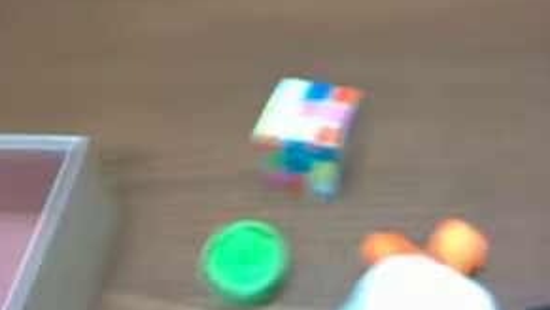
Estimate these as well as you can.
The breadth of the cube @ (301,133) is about 6.2 centimeters.
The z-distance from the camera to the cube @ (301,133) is 42.0 centimeters.
